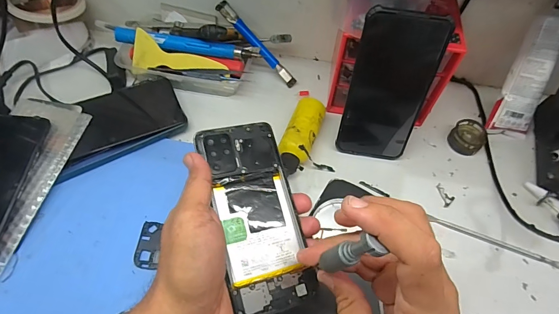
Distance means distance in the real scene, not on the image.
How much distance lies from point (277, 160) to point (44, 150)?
24.3 cm

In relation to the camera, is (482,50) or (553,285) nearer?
(553,285)

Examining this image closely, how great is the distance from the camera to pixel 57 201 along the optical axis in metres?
0.342

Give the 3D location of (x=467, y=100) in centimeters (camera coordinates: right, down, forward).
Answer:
(25.6, -7.6, 46.4)

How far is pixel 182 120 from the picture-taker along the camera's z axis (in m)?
0.403

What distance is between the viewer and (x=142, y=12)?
48.3cm

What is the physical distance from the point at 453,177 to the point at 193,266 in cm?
31.5

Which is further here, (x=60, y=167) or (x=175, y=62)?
(x=175, y=62)

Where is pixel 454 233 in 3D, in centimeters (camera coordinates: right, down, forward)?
(18.3, 7.9, 35.6)

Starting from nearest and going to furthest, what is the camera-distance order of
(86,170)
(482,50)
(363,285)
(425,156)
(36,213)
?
(363,285), (36,213), (86,170), (425,156), (482,50)

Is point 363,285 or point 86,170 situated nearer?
point 363,285

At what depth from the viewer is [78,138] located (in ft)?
1.182

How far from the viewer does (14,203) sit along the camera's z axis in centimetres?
32.1

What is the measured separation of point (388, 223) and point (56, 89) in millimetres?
450

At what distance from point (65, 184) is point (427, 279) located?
348mm

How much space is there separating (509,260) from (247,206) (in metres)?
0.273

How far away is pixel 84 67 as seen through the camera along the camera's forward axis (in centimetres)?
47.0

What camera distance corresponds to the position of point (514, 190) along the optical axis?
1.280ft

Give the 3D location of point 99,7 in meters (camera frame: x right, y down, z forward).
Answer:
(-0.251, -0.208, 0.476)

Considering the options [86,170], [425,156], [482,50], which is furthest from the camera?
[482,50]

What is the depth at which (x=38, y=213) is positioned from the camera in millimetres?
329

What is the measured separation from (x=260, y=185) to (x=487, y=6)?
1.244 feet

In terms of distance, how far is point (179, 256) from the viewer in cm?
22.1
